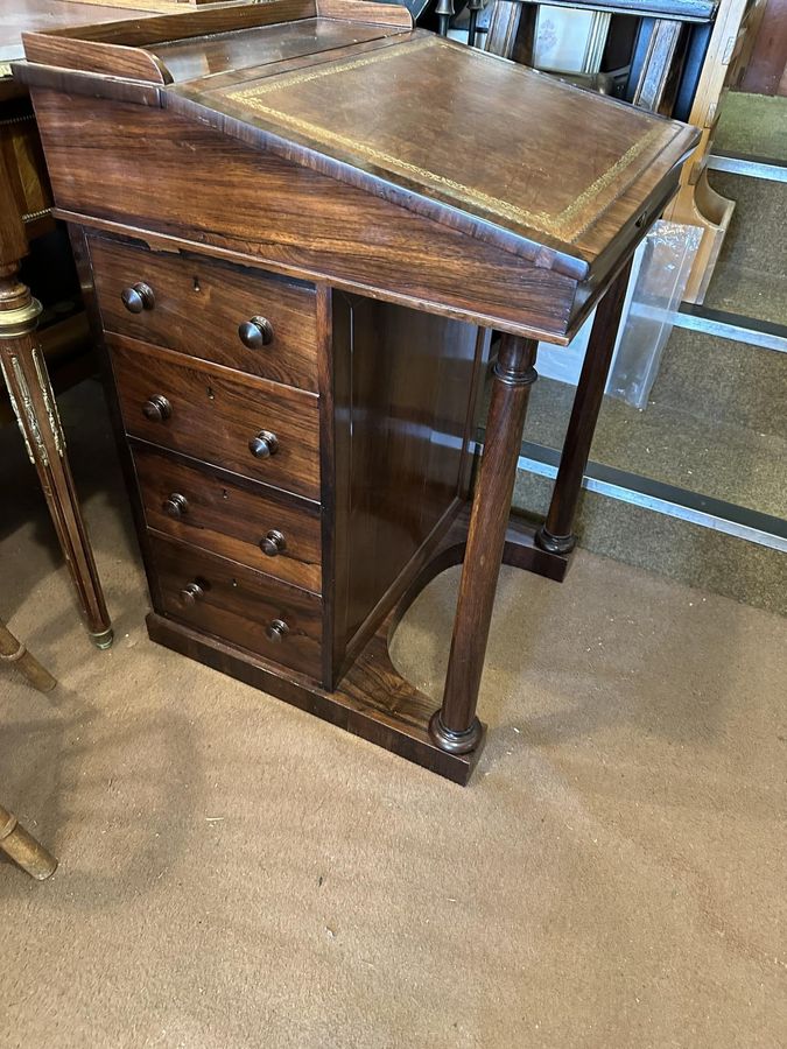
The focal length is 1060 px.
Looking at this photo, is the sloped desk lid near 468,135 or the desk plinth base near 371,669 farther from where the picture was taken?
Probably the desk plinth base.
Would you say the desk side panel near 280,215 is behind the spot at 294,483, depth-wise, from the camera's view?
Nope.
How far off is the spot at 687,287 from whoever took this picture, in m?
That's 1.762 metres.
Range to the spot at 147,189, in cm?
Roughly 106.0 centimetres from the viewpoint.
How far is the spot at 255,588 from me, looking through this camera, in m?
The camera is 1.350 metres from the spot at 255,588.
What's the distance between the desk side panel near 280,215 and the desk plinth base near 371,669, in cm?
Straight line: 65.4 centimetres.
